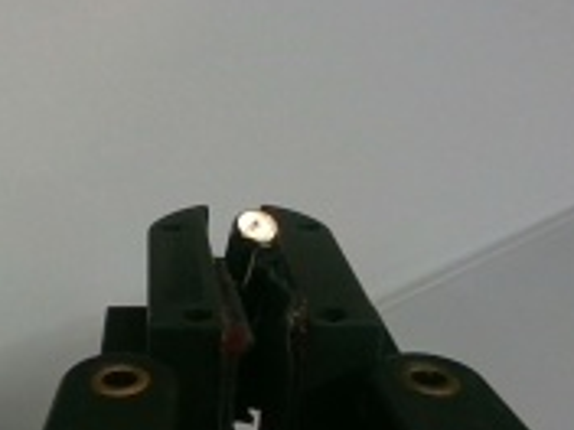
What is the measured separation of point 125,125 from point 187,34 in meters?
0.054

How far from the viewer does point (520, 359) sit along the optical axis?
17.9cm

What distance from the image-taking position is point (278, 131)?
0.216m

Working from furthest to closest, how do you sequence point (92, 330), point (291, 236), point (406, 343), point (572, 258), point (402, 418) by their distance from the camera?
1. point (572, 258)
2. point (406, 343)
3. point (92, 330)
4. point (291, 236)
5. point (402, 418)

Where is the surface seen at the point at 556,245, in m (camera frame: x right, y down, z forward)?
(0.074, 0.009, 0.212)

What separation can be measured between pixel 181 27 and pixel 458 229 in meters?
0.113

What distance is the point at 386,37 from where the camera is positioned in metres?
0.269

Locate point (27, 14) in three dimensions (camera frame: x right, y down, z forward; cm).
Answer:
(-8.5, -6.6, 22.5)

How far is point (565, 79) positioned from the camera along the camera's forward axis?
0.910 ft

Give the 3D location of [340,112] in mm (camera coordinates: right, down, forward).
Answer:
(16, -32, 230)

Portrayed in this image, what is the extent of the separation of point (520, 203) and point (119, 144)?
0.118 meters

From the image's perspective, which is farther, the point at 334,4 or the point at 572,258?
the point at 334,4

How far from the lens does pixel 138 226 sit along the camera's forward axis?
17.6 centimetres

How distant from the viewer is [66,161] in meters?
0.185

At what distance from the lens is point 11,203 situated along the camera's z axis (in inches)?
6.69

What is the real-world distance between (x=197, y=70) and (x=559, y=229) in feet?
0.385

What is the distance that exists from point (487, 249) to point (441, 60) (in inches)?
3.55

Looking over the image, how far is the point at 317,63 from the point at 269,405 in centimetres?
17.6

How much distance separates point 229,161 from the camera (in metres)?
0.202

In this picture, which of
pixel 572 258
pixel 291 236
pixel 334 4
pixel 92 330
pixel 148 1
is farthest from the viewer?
pixel 334 4

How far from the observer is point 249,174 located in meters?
0.200

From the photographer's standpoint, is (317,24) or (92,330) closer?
(92,330)

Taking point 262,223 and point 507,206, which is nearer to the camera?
point 262,223
